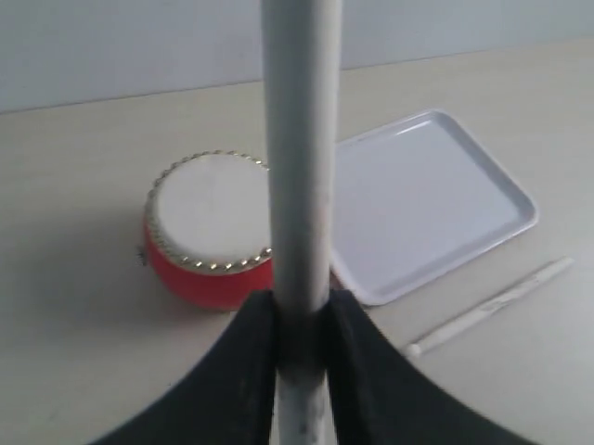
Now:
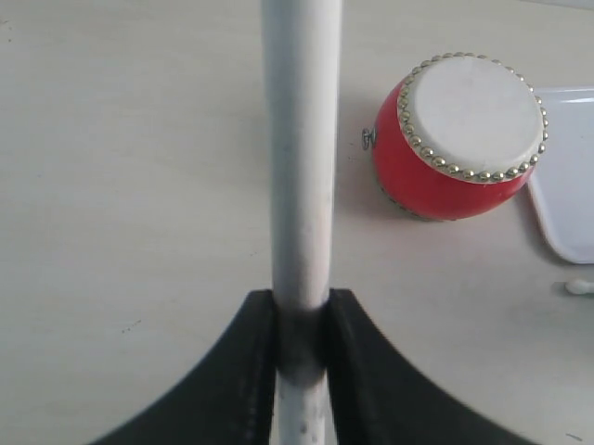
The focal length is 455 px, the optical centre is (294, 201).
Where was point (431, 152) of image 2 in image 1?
[185, 258]
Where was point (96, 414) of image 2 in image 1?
out of view
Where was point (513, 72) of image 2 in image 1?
[249, 158]
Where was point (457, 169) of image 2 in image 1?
[214, 266]
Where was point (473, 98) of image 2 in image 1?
[215, 194]
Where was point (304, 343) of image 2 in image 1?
moved
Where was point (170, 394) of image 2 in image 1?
on the gripper
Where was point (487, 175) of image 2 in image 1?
[244, 262]
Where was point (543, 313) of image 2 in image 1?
hidden
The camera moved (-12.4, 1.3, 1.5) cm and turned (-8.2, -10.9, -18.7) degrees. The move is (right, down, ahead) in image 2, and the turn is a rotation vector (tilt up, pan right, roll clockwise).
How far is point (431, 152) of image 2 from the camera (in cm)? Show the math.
Same point in image 1: (185, 258)
Lens distortion: small
Without the rotation = (185, 258) rotated by (8.2, 10.9, 18.7) degrees = (271, 170)
Parallax in x = 271 − 431 = -160 px
Pixels from centre = 271 − 294 = -23 px
Depth = (focal length × move right − pixels from centre × move ahead) / parallax = (455 × (-12.4) − (-23) × 1.5) / (-160) = (-5642 − (-34.5)) / (-160) = -5607.5 / (-160) = 35.0 cm
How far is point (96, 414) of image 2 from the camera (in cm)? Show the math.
Same point in image 1: out of view, so can't triangulate
Depth by eye ≈ 35.8 cm
